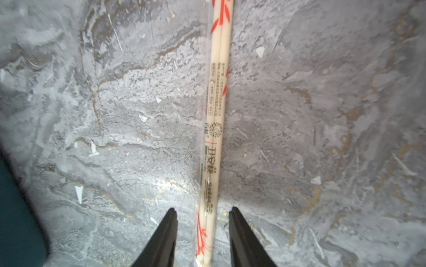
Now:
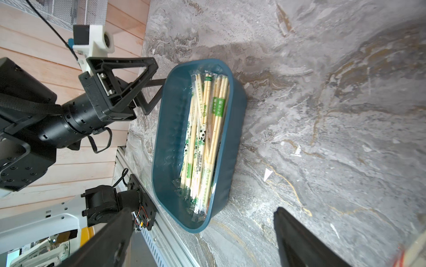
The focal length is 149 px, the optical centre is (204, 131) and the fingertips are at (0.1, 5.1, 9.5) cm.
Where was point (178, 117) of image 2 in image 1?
out of view
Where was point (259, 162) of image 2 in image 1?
[66, 182]
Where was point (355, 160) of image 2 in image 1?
[140, 136]
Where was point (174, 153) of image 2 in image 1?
out of view
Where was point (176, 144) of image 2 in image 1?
out of view
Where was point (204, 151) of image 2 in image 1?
out of view
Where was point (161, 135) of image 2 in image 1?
out of view
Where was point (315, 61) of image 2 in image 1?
[60, 16]
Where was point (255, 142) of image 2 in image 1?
[49, 157]
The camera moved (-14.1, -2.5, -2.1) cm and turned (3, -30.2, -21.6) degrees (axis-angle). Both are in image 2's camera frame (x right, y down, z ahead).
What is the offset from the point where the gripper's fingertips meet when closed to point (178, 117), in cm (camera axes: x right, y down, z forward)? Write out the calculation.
Same point in image 1: out of view, so can't triangulate
Estimated depth: about 32.5 cm
Right of the camera: about -5.8 cm
Down from the camera: about -2.9 cm
Offset = (right, down, depth) - fingertips = (-5.8, -2.9, 32.5) - (0.1, 5.1, 9.5) = (-5.9, -8.0, 23.0) cm
Between the fingers? no
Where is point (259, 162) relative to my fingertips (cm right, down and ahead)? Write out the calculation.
Same point in image 1: (66, 182)
Lens distortion: small
Corrected for the turn = (66, 182) rotated by (-3, 30.2, 21.6) degrees = (162, 148)
Parallax in x = 162 - 259 = -97 px
Pixels from centre = 162 - 204 = -42 px
Depth = (focal length * move right - pixels from centre * move ahead) / parallax = (149 * (-14.1) - (-42) * (-2.1)) / (-97) = (-2100.9 - 88.2) / (-97) = -2189.1 / (-97) = 22.6 cm
Right of the camera: about 8.4 cm
Down from the camera: about 4.4 cm
Offset = (right, down, depth) - fingertips = (8.4, 4.4, 22.6) - (0.1, 5.1, 9.5) = (8.3, -0.7, 13.1) cm
Between the fingers? no
